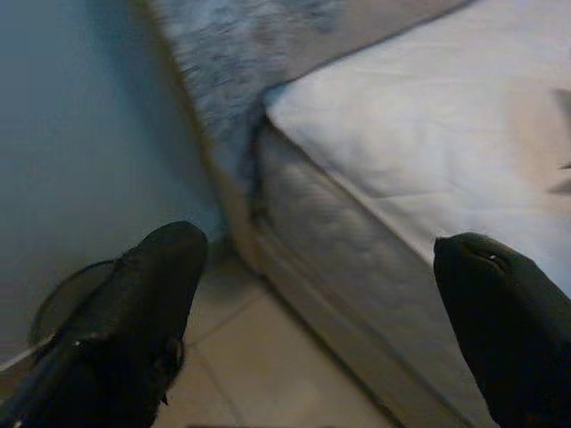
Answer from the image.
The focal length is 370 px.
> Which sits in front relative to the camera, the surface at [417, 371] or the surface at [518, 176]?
The surface at [518, 176] is in front.
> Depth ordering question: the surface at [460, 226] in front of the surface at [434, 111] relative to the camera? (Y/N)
Y
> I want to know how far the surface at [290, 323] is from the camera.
About 93.6 cm.
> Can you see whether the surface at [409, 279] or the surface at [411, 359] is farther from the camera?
The surface at [411, 359] is further.
